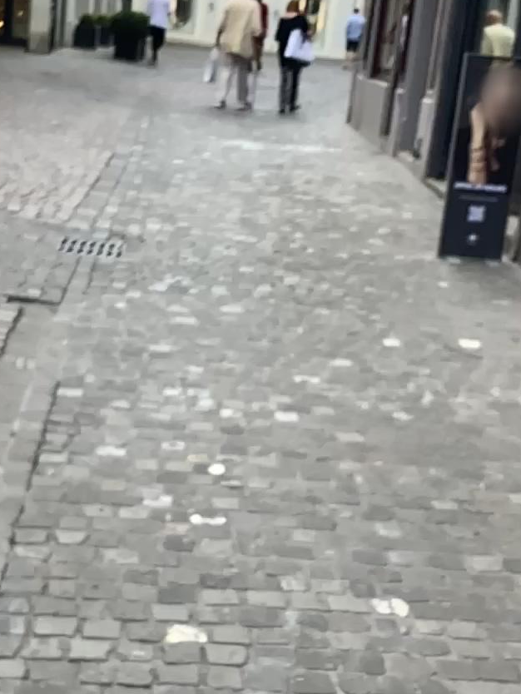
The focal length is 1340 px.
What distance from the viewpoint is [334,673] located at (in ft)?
9.63

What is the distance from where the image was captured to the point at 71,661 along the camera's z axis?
2870 mm

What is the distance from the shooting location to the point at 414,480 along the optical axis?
4.25 m

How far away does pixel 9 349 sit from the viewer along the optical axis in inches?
194

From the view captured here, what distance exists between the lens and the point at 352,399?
4907 mm

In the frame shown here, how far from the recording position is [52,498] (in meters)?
3.75

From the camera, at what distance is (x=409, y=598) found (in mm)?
3368
